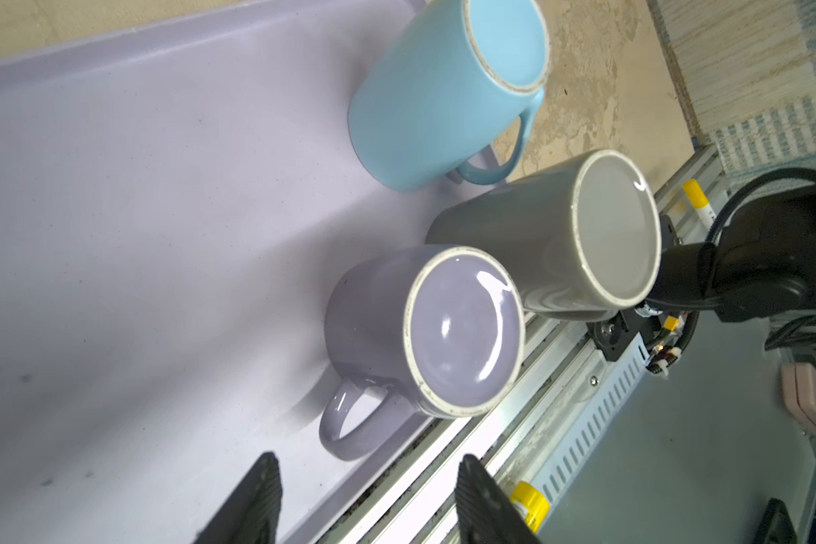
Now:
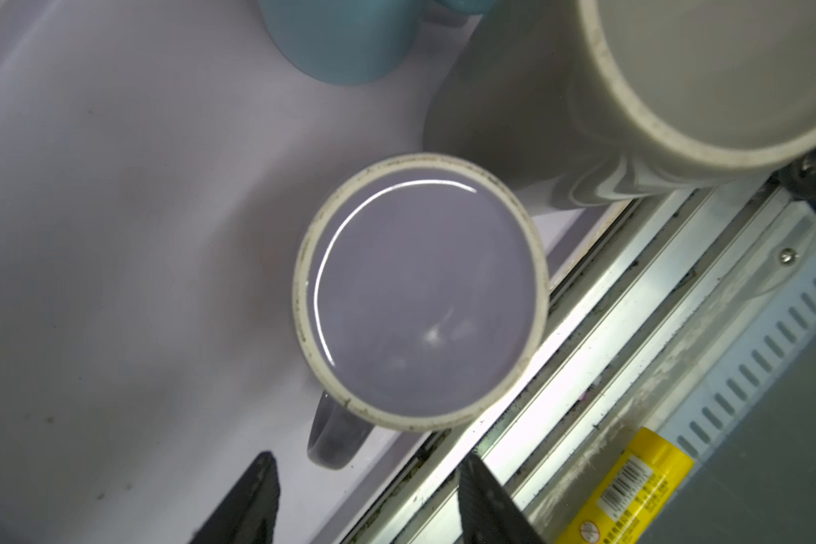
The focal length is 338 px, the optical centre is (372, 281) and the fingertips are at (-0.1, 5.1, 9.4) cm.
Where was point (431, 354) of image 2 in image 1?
[463, 367]
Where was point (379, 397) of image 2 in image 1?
[435, 385]
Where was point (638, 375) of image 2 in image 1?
[518, 443]
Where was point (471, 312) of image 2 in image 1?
[487, 349]
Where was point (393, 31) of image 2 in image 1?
[435, 171]
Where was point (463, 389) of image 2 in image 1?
[476, 396]
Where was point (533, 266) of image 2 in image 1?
[519, 333]
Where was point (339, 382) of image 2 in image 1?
[418, 370]
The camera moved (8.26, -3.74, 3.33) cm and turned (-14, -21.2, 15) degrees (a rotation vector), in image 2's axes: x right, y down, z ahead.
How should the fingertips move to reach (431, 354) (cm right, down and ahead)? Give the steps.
Match in image 1: (463, 367)
Lens distortion: small
With the camera's turn undone = (463, 367) rotated by (14, 21.2, -15) degrees = (627, 242)
Disparity in x = 627 − 431 = 196 px
Pixels from centre = 627 − 372 = 255 px
Depth = (focal length × move right − pixels from centre × move ahead) / disparity = (338 × 8.26 − 255 × 3.33) / 196 = (2791.88 − 849.15) / 196 = 1942.73 / 196 = 9.9 cm
Right of the camera = (x − centre x) × depth / focal length = (431 − 372) × 9.9 / 338 = 1.7 cm
Down from the camera = (y − centre y) × depth / focal length = (354 − 281) × 9.9 / 338 = 2.1 cm
From the fingertips = (right, down, depth) − fingertips = (1.7, 2.1, 9.9) − (-0.1, 5.1, 9.4) = (1.8, -3.0, 0.5) cm
Between the fingers? no
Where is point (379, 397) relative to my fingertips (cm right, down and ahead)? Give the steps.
Match in image 1: (435, 385)
Lens distortion: small
With the camera's turn undone = (435, 385) rotated by (14, 21.2, -15) degrees = (593, 269)
Disparity in x = 593 − 379 = 214 px
Pixels from centre = 593 − 372 = 221 px
Depth = (focal length × move right − pixels from centre × move ahead) / disparity = (338 × 8.26 − 221 × 3.33) / 214 = (2791.88 − 735.93) / 214 = 2055.95 / 214 = 9.6 cm
Right of the camera ≈ 0.2 cm
Down from the camera ≈ 3.1 cm
From the fingertips = (right, down, depth) − fingertips = (0.2, 3.1, 9.6) − (-0.1, 5.1, 9.4) = (0.3, -2.0, 0.2) cm
Between the fingers? maybe
